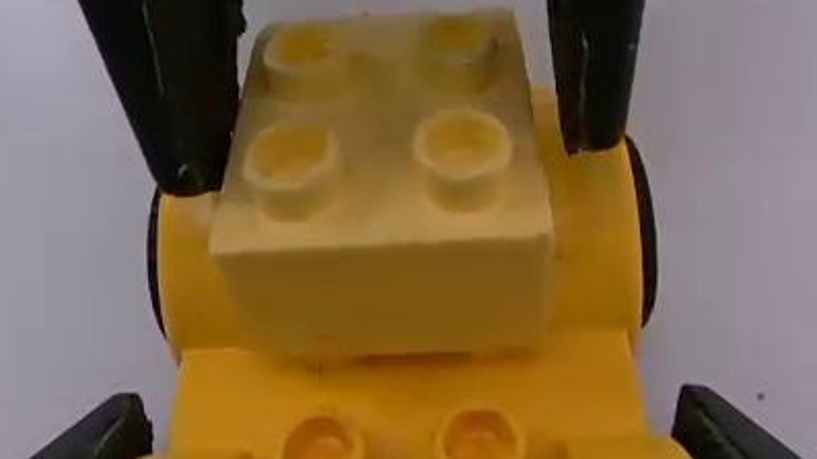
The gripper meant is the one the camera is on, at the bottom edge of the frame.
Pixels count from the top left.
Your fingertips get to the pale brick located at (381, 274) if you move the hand zero centimetres to the left, three centimetres up and zero centimetres back.
